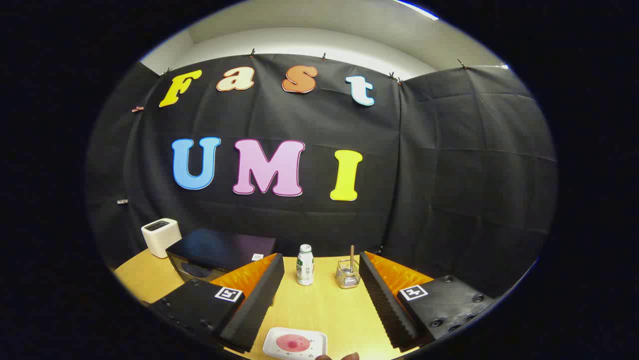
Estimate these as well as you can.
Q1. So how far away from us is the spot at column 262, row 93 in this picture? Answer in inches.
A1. About 28.6 inches.

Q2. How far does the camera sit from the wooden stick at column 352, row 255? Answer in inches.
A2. Estimated at 21.4 inches.

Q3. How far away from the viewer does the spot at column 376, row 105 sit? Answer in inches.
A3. Around 33.3 inches.

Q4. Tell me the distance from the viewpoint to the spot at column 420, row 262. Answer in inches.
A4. That's 26.5 inches.

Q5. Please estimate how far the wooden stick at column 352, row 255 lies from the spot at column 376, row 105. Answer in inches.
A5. Best guess: 36.8 inches.

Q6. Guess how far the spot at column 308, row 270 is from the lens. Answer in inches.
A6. I'd estimate 18.6 inches.

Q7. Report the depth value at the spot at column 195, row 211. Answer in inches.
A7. 28.2 inches, roughly.

